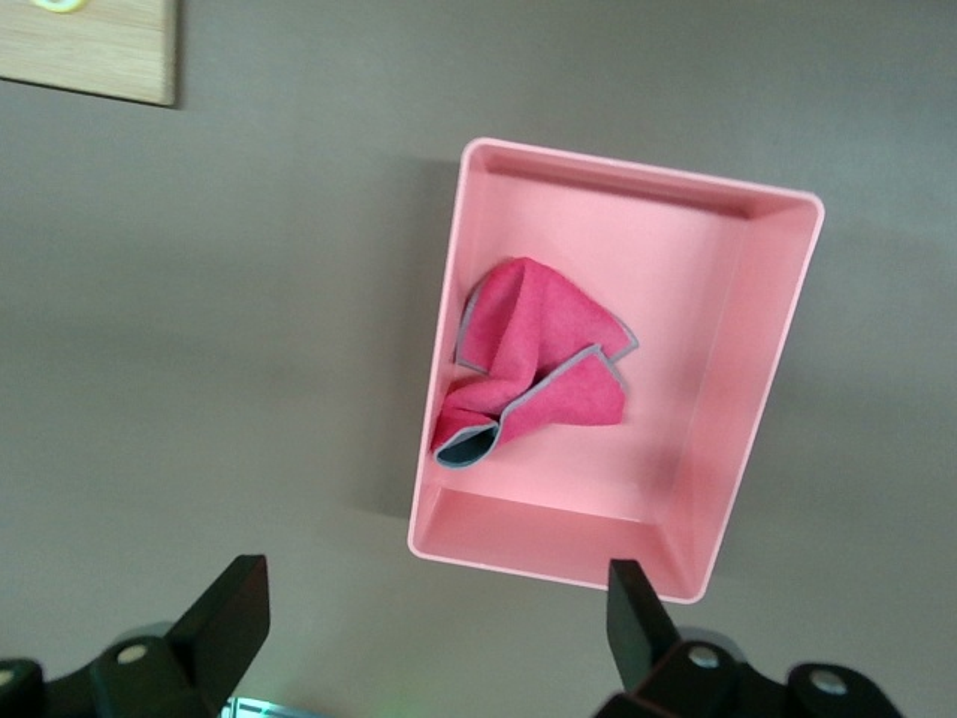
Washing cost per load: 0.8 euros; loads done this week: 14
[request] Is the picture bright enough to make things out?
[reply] Yes, the lighting is fairly even and the main objects are easy to see, though the image is a little soft.
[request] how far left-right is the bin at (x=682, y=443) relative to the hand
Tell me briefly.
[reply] Close to 19.8 centimeters right.
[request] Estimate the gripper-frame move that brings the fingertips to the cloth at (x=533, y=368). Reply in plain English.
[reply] 5.7 centimeters right, 1.5 centimeters up and 33.1 centimeters forward to reach the cloth at (x=533, y=368).
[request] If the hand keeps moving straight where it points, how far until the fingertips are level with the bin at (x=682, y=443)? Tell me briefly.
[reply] 36.0 centimeters in the pointing direction.
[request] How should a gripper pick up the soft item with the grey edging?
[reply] Gently pinch a raised fold.
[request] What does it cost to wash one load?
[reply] Washing one load costs 0.8 euros.
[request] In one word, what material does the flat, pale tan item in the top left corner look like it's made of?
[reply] Wood
